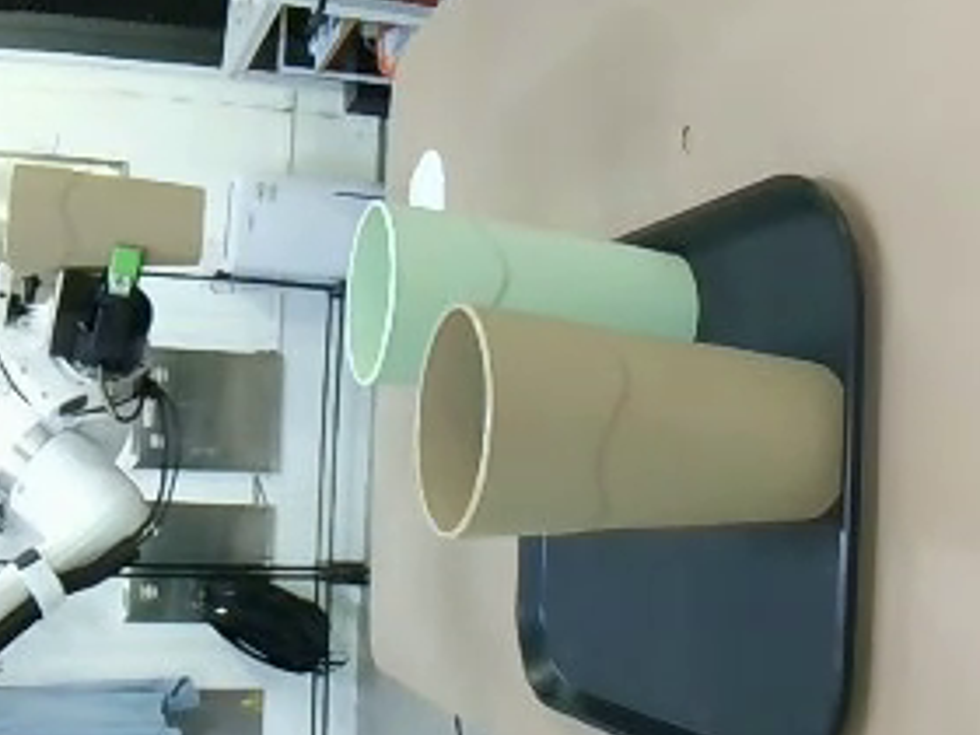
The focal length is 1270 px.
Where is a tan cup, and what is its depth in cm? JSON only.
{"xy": [551, 425], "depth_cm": 43.1}
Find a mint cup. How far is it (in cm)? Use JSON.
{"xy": [418, 267], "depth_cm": 54.4}
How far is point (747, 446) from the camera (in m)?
0.468
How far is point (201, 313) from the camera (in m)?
4.199
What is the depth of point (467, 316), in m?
0.459
